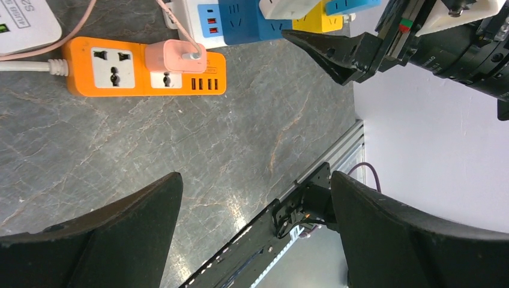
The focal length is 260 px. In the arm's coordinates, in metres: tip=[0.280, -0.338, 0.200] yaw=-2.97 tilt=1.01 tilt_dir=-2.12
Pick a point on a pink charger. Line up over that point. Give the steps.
Pink charger: at (175, 55)
Where the gripper would land: (129, 140)
Offset right in the picture ≈ 0.018 m
Offset up in the picture ≈ 0.081 m
Picture right, in the arm's axes = (cos(yaw), sin(yaw)) = (cos(-2.97), sin(-2.97)) = (-0.985, -0.171)
Picture up, in the arm's axes = (-sin(yaw), cos(yaw)) = (0.171, -0.985)
Move = offset right × picture right + offset up × picture up = 0.018 × (-0.985, -0.171) + 0.081 × (0.171, -0.985) = (-0.004, -0.083) m
New position = tip + move = (0.280, -0.338) + (-0.004, -0.083) = (0.276, -0.421) m
Length of the move = √((-0.004)² + (-0.083)²) = 0.083 m
Lined up before the move (within 0.02 m)? 0.083 ≥ 0.02, so no
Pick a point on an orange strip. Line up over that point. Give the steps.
Orange strip: at (108, 66)
Where the gripper would land: (129, 140)
Offset right in the picture ≈ -0.023 m
Offset up in the picture ≈ 0.073 m
Picture right, in the arm's axes = (cos(yaw), sin(yaw)) = (cos(-2.97), sin(-2.97)) = (-0.985, -0.171)
Picture up, in the arm's axes = (-sin(yaw), cos(yaw)) = (0.171, -0.985)
Move = offset right × picture right + offset up × picture up = -0.023 × (-0.985, -0.171) + 0.073 × (0.171, -0.985) = (0.035, -0.068) m
New position = tip + move = (0.280, -0.338) + (0.035, -0.068) = (0.315, -0.406) m
Length of the move = √(0.035² + (-0.068)²) = 0.076 m
Lined up before the move (within 0.02 m)? 0.076 ≥ 0.02, so no
